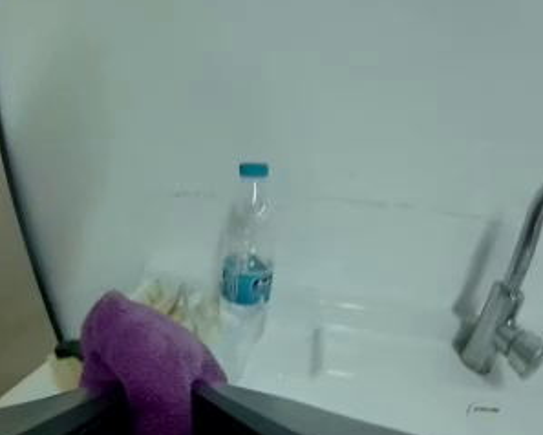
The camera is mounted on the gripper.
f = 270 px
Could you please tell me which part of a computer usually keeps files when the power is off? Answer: The storage drive.
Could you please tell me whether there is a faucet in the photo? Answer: Yes, at the right.
Is distance camera to the spot at column 41, row 231 smaller than 100 centimetres? Return JSON. Answer: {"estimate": true}
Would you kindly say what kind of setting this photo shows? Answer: A white sink area.
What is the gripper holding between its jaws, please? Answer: A purple fuzzy cloth.
quick q: the spot at column 377, row 410 farther from cam than the spot at column 77, row 94? Return JSON. Answer: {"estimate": false}
Tell me the distance from the camera to the point located at column 141, row 419. Answer in centimetres. Return JSON. Answer: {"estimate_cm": 6.8}
From the spot at column 189, row 156, how far is the point located at column 141, row 419 in centimetres? Return JSON. Answer: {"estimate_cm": 35.9}
